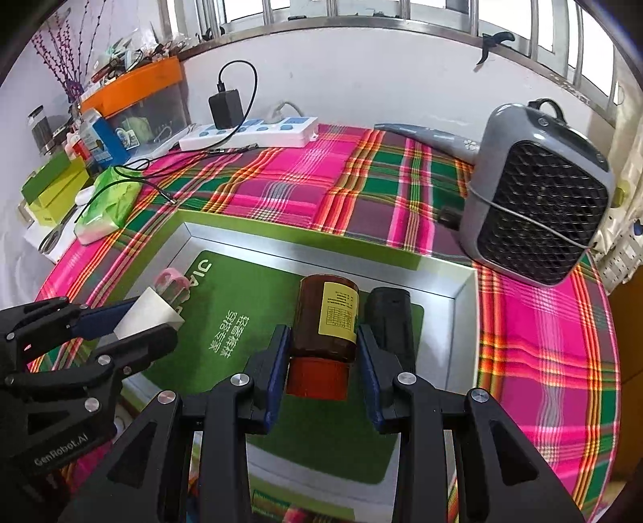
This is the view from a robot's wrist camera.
Q: What's the z-distance of the surface at column 181, row 280 from the camera?
A: 6.4 inches.
Q: Compute the depth of the surface at column 240, row 251 in camera coordinates.
A: 7.7 inches.
Q: Distance of the surface at column 347, row 460 from the lens?
A: 4.0 inches.
Q: What depth does the camera see the surface at column 404, row 173 at?
A: 10.4 inches.
Q: between the surface at column 165, row 369 and the surface at column 349, row 322 which is further from camera
A: The surface at column 165, row 369.
Q: How much distance separates the camera from the surface at column 456, row 382?
A: 4.3 inches.
Q: Any idea how far the surface at column 165, row 369 is from the surface at column 240, row 251?
A: 4.3 inches.
